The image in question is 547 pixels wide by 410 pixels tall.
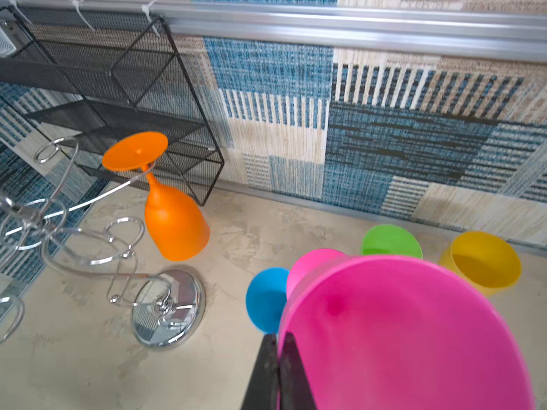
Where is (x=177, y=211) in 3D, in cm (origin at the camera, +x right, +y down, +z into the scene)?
(-13.6, 0.9, 36.0)

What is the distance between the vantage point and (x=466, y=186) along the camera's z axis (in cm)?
47.1

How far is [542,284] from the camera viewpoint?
1.527 ft

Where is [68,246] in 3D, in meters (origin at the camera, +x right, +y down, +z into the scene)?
(-0.507, 0.096, 0.630)

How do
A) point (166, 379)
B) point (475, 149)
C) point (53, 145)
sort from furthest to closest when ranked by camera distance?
point (53, 145), point (166, 379), point (475, 149)

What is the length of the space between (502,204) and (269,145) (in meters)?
0.47

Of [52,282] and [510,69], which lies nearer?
[510,69]

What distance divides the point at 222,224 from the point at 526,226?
0.64 meters

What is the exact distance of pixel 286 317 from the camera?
0.285ft

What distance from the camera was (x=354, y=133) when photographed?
18.36 inches

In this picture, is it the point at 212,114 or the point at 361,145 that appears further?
the point at 212,114

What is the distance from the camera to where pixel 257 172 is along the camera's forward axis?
639 millimetres

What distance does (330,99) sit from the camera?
432mm

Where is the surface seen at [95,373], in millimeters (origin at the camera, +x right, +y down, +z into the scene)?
(-329, 293, 469)

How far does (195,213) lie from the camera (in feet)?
1.26

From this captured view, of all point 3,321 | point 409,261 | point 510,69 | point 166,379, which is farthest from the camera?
point 3,321

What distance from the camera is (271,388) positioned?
0.07 meters

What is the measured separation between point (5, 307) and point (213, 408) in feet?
1.87

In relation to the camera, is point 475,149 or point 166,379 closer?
point 475,149

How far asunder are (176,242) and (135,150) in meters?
0.13

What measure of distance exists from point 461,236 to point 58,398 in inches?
28.48

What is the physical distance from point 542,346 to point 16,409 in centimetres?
92.2

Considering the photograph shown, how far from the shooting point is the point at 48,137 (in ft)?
2.06
